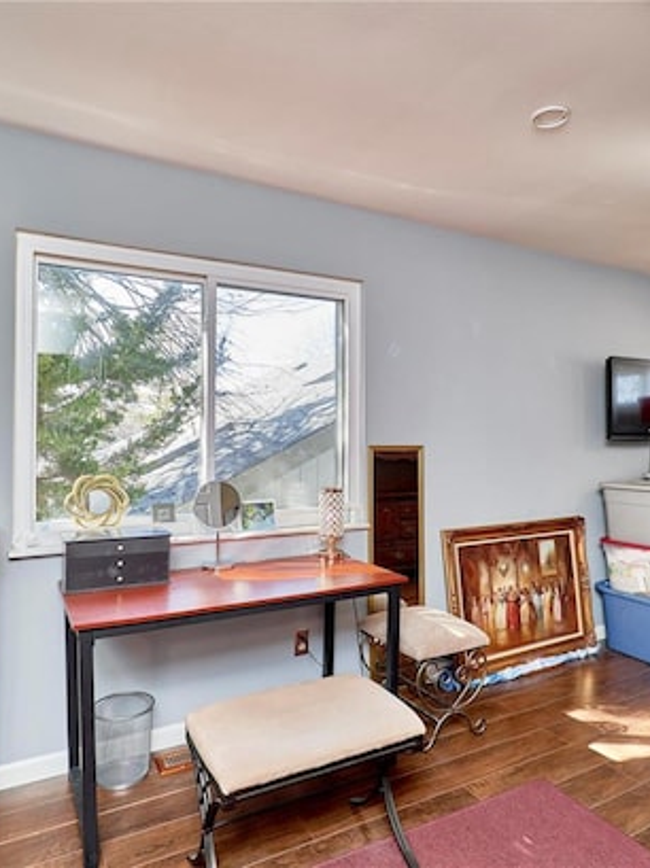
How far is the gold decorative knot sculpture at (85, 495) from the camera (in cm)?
229.3
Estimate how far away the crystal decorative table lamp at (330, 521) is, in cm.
264.6
